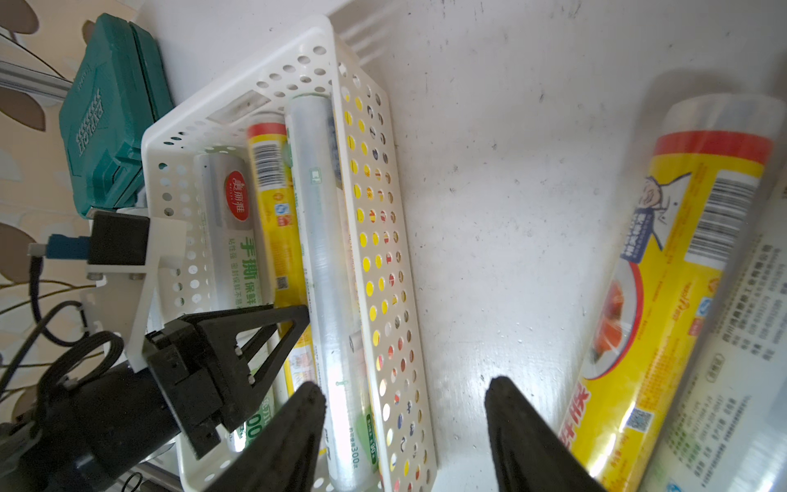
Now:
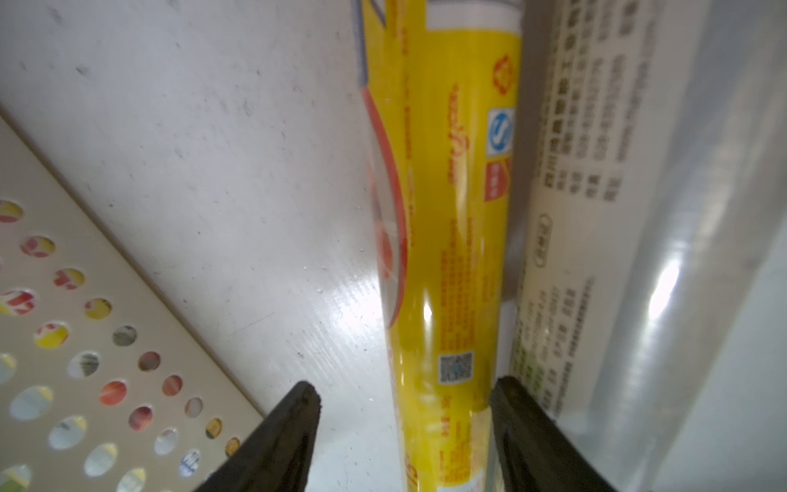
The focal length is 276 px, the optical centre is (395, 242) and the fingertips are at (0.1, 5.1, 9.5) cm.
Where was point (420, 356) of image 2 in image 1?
[615, 402]
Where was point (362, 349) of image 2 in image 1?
[530, 393]
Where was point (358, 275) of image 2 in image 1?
[551, 342]
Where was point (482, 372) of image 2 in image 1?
[652, 432]
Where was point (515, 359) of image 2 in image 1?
[673, 439]
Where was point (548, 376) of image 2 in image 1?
[703, 452]
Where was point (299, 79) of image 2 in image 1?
[566, 231]
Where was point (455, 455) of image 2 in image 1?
[613, 486]
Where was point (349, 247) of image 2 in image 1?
[554, 323]
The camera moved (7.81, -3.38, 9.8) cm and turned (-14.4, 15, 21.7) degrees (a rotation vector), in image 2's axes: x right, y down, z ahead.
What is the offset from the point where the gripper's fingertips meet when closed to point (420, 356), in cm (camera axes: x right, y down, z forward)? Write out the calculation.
Match in image 1: (615, 402)
Lens distortion: small
With the camera's turn undone = (615, 402) rotated by (14.4, -15, -21.7) degrees = (528, 245)
Shift in y = 245 - 356 = -111 px
Pixels from centre = 245 - 242 = 3 px
Depth = (focal length * move down - pixels from centre * move ahead) / shift = (276 * (-3.38) - 3 * 9.8) / (-111) = (-932.88 - 29.4) / (-111) = -962.28 / (-111) = 8.7 cm
Right of the camera: about 0.8 cm
Down from the camera: about 3.3 cm
Offset = (right, down, depth) - fingertips = (0.8, 3.3, 8.7) - (0.1, 5.1, 9.5) = (0.7, -1.8, -0.8) cm
Between the fingers? no
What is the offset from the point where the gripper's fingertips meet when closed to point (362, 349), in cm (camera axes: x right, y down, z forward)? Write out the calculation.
Match in image 1: (530, 393)
Lens distortion: small
With the camera's turn undone = (530, 393) rotated by (14.4, -15, -21.7) degrees = (470, 267)
Shift in x = 470 - 362 = 108 px
Pixels from centre = 470 - 395 = 75 px
Depth = (focal length * move right - pixels from centre * move ahead) / shift = (276 * 7.81 - 75 * 9.8) / 108 = (2155.56 - 735) / 108 = 1420.56 / 108 = 13.2 cm
Right of the camera: about -1.6 cm
Down from the camera: about 4.8 cm
Offset = (right, down, depth) - fingertips = (-1.6, 4.8, 13.2) - (0.1, 5.1, 9.5) = (-1.7, -0.3, 3.7) cm
Between the fingers? no
